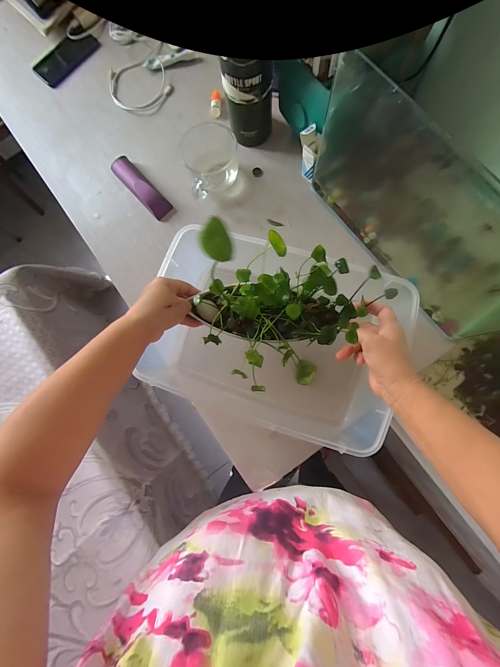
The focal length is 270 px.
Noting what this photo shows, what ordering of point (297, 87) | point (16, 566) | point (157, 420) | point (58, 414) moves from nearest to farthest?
point (16, 566) → point (58, 414) → point (297, 87) → point (157, 420)

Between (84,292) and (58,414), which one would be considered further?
(84,292)

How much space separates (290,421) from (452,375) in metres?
0.420

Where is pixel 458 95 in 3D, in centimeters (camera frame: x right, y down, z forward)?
(34.3, -39.1, 44.1)

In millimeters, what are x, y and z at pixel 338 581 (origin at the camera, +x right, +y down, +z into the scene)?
(68, 192, 208)

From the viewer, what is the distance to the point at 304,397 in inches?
19.12

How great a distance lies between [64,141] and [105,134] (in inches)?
3.77

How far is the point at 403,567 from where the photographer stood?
21.8 centimetres

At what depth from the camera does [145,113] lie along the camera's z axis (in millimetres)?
599

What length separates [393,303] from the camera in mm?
375

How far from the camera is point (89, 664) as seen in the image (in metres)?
0.155

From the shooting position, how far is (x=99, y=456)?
0.770 metres

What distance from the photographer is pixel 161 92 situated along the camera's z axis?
0.597 meters

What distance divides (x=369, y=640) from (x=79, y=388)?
304 mm

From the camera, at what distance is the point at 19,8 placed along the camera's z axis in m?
0.635

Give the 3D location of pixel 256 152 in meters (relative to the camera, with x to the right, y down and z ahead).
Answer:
(0.013, -0.378, 0.560)

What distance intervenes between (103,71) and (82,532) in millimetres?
1165

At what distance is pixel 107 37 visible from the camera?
62.3 cm

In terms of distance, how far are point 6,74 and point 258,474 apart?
42.17 inches

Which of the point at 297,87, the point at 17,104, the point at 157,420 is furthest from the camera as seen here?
the point at 157,420

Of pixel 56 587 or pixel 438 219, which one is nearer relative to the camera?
pixel 438 219

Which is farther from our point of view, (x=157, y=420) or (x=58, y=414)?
(x=157, y=420)

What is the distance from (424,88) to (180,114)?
1.561ft
